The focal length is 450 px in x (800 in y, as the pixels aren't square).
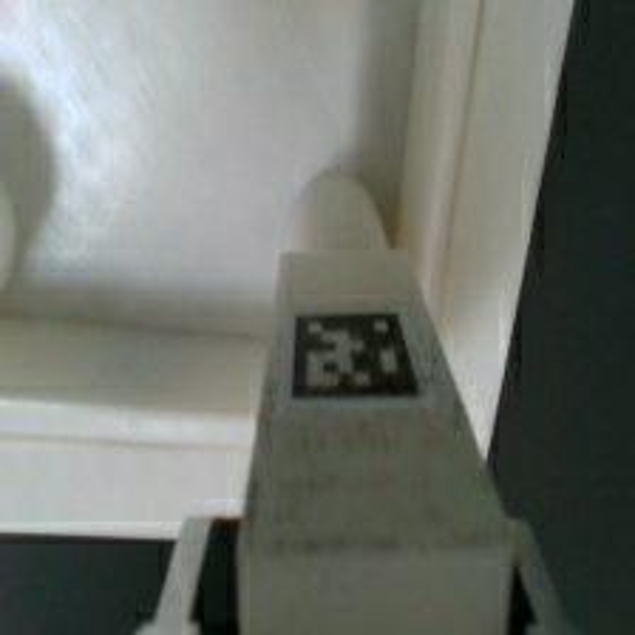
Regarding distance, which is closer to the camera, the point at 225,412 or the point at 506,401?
the point at 225,412

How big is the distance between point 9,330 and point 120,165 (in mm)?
47

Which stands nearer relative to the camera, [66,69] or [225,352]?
[66,69]

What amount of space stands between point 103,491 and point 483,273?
0.372 ft

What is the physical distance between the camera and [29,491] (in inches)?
5.18

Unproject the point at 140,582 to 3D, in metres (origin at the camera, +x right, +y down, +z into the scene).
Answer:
(-0.074, 0.062, 0.182)

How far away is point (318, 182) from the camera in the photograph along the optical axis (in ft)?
0.43

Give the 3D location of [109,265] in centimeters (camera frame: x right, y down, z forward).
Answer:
(-6.6, -0.8, 13.9)

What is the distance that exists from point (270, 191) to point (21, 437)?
81 millimetres

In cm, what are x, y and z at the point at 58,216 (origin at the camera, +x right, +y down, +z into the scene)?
(-7.9, -1.6, 13.4)

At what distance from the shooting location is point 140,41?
0.12m

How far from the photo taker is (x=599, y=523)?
0.19m

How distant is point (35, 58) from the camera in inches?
4.80

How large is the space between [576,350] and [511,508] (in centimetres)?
4.4

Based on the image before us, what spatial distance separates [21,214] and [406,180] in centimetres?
11.4

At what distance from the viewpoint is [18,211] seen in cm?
13.3

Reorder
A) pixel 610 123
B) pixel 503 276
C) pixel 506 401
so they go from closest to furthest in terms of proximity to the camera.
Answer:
pixel 503 276, pixel 610 123, pixel 506 401

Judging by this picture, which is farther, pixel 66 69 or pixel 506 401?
pixel 506 401

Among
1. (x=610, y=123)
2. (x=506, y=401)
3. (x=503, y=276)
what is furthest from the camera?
(x=506, y=401)

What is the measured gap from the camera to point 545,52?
102mm

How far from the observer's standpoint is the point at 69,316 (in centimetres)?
14.3

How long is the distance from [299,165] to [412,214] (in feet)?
0.11

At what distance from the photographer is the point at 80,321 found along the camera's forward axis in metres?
0.14
